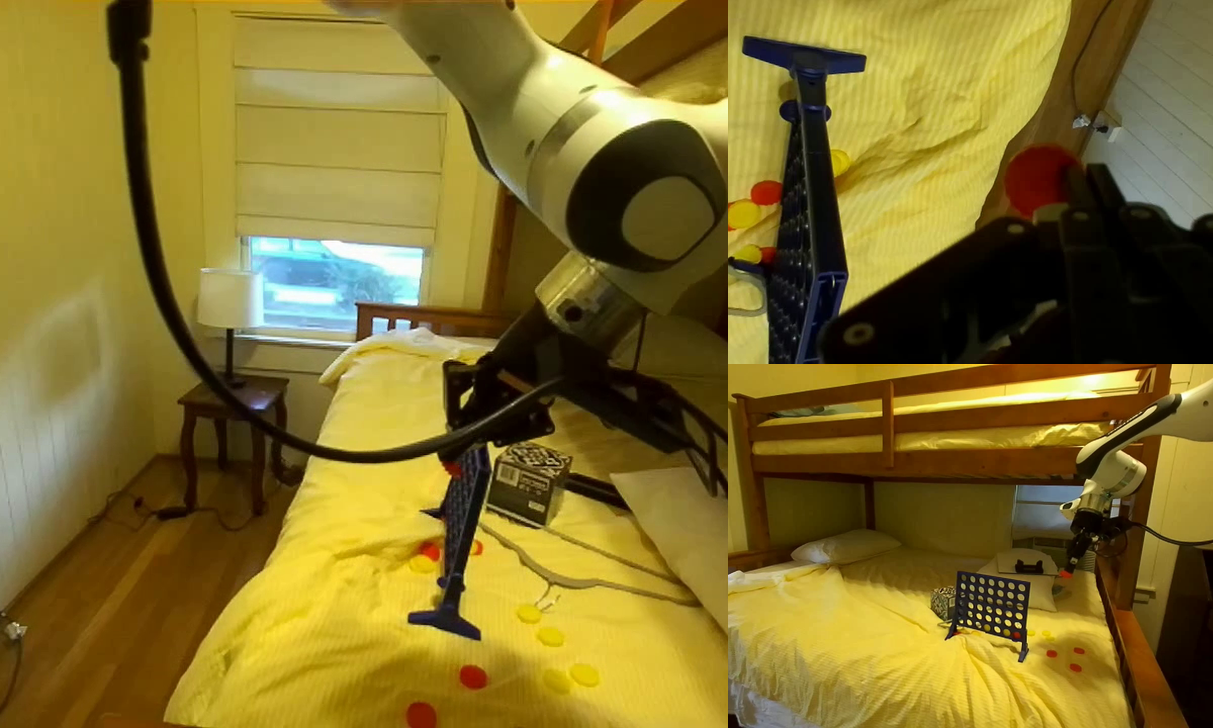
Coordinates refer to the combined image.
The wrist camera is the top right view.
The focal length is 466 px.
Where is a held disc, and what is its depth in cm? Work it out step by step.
Pixel: (1037, 180)
Edges: (1005, 192), (1078, 160)
Size in pixels = √((1078 − 1005)² + (192 − 160)²) = 80 px
Actual size ≈ 3.0 cm
Distance = focal length × actual size ÷ size in pixels = 466 × 3.0 ÷ 80 = 17.5 cm
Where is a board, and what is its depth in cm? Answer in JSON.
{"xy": [823, 205], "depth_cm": 28.0}
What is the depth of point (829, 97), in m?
0.434
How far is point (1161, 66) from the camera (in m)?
1.632
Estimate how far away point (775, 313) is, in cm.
42.2
